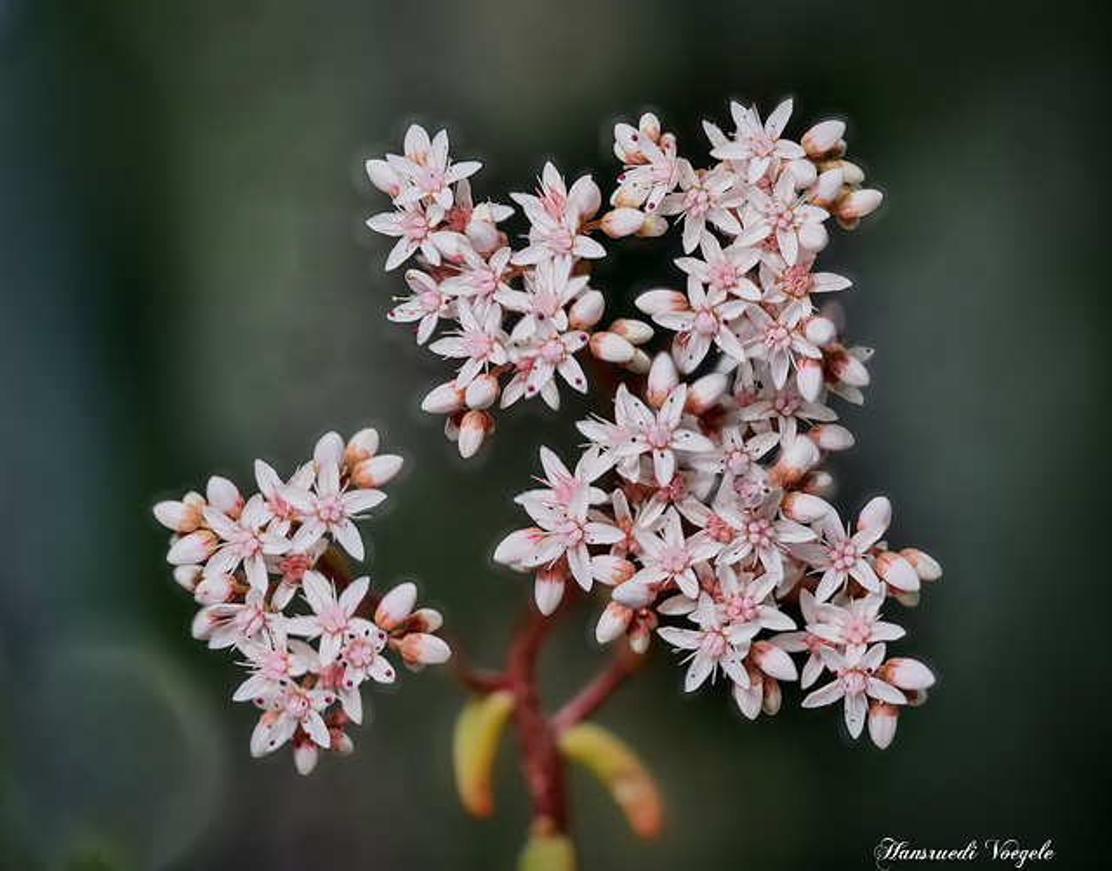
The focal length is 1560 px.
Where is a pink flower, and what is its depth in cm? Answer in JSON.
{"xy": [853, 684], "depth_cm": 10.6}
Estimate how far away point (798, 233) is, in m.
0.104
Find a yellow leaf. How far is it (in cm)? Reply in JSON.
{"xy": [478, 748], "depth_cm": 12.0}
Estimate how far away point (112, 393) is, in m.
0.125
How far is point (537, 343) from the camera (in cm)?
10.5
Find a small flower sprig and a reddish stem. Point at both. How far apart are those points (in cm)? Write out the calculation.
Small flower sprig: at (735, 440), depth: about 10.6 cm
Reddish stem: at (536, 725), depth: about 12.0 cm
Gap in the image plane: about 2.6 cm
Depth gap = 12.0 - 10.6 = 1.4 cm
Total distance = sqrt(gap in the image plane^2 + depth gap^2) = sqrt(2.6^2 + 1.4^2) = 3.0 cm
